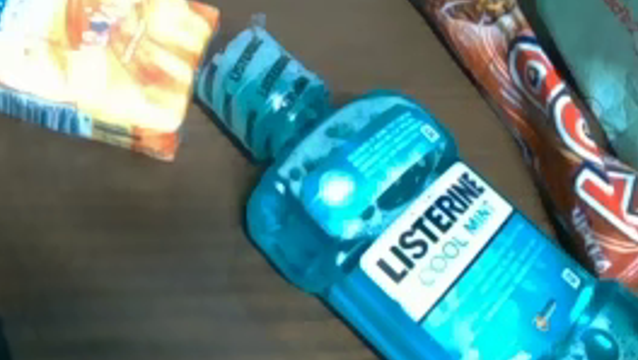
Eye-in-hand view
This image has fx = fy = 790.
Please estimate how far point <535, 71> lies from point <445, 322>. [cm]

roughly 11.1 cm

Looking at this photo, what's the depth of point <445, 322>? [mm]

roughly 231 mm

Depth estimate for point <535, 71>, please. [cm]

roughly 29.1 cm

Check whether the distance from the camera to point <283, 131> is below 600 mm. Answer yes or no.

yes

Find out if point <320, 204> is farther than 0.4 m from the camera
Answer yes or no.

no

